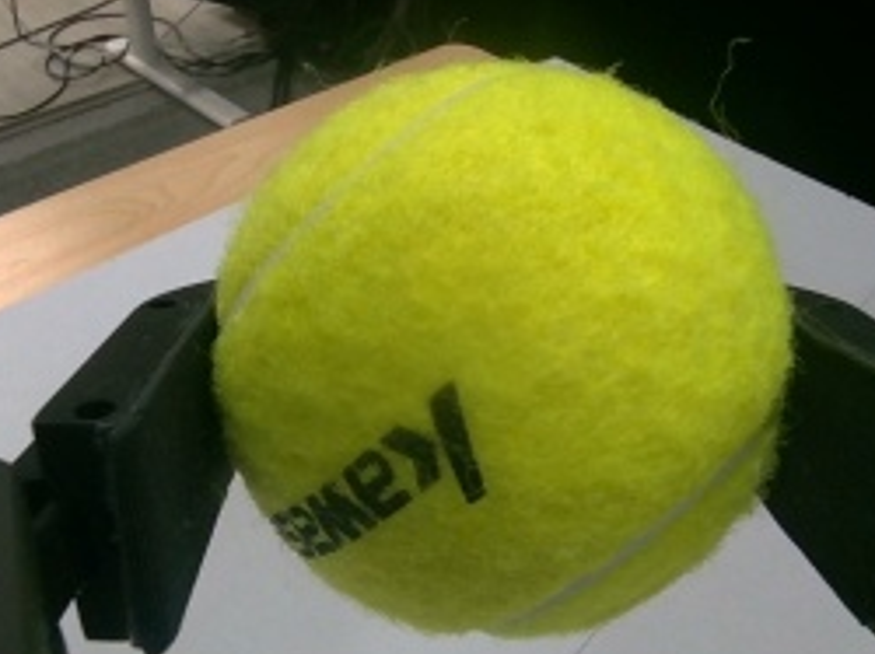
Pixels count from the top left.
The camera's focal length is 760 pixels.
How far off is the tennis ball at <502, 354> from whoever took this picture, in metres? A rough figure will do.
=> 0.07m
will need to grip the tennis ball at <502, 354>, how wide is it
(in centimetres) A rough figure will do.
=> 7cm
